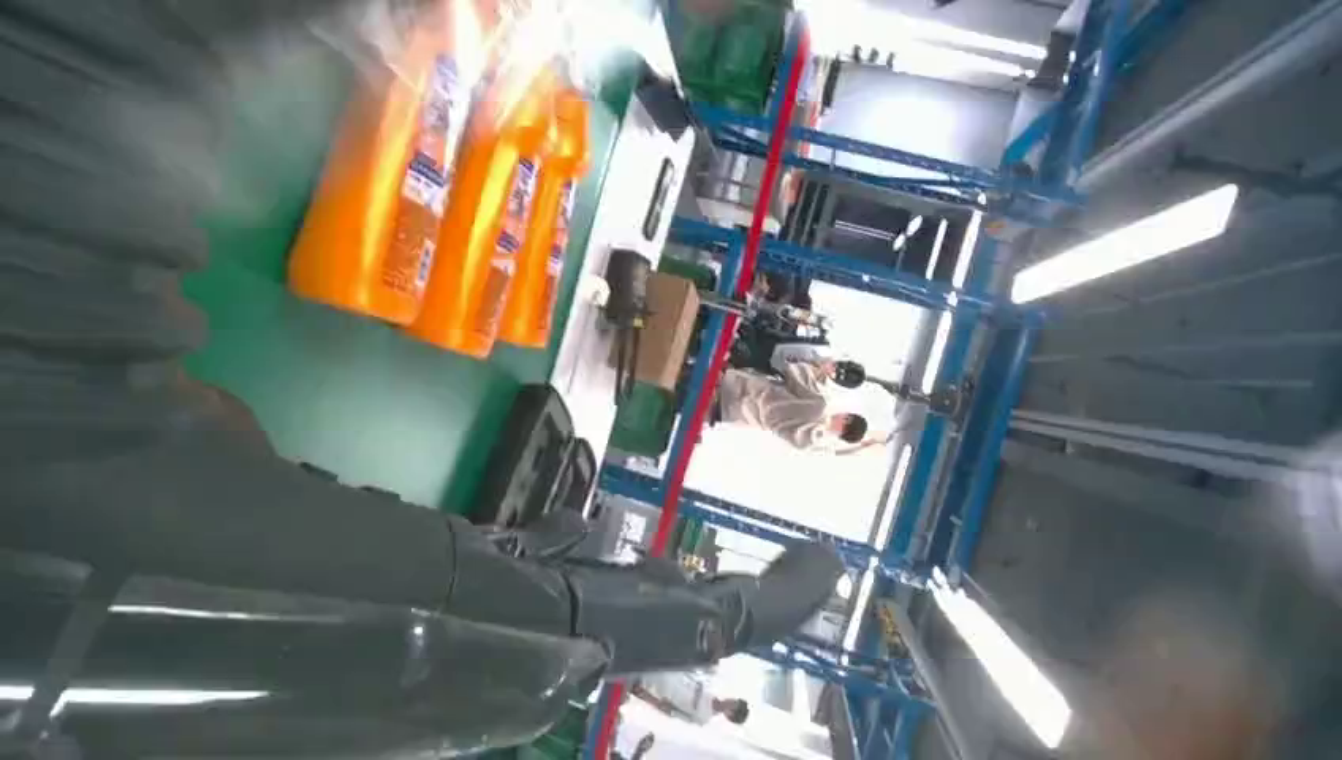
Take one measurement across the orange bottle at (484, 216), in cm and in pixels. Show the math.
Physical span ≈ 23.1 cm
Opposite edges: (447, 347), (525, 77)
Span in pixels = sqrt((525 - 447)^2 + (347 - 77)^2) = 281 px
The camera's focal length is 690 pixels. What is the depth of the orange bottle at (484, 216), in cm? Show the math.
Distance from the camera = focal length * physical span / span in pixels = 690 * 23.1 / 281 = 56.7 cm
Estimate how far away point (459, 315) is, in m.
0.556
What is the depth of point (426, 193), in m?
0.445
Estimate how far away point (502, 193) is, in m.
0.564
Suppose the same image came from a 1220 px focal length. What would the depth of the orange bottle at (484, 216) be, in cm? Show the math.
Distance from the camera = focal length * physical span / span in pixels = 1220 * 23.1 / 281 = 100.3 cm
